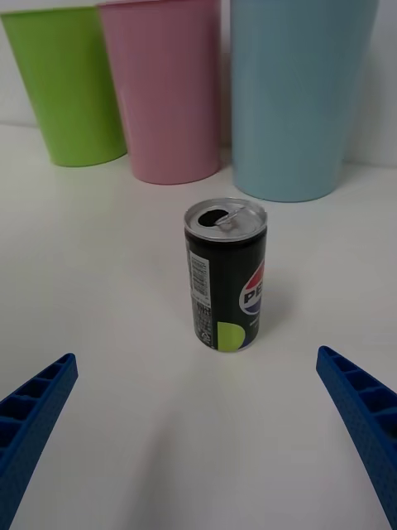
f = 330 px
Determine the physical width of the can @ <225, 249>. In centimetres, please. 4.7 cm
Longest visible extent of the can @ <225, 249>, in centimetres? Best guess, 11.1 cm.
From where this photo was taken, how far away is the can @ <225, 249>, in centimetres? Its depth is about 18.7 cm.
